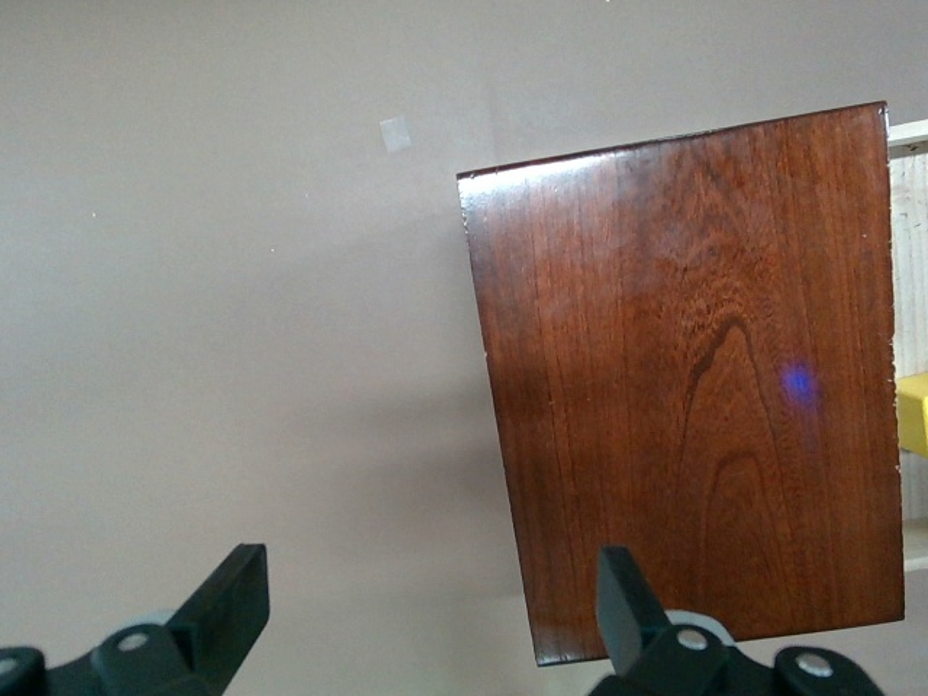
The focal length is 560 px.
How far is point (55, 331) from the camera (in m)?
0.57
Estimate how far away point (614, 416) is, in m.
0.36
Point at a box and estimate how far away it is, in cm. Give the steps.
Pixel: (696, 377)
Opposite edges: (670, 140), (751, 638)
Size in pixels = sqrt((751 - 670)**2 + (638 - 140)**2) = 505 px
Physical size ~ 33.5 cm
Depth = focal length * physical size / size in pixels = 560 * 33.5 / 505 = 37.1 cm
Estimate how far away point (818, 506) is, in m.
0.37
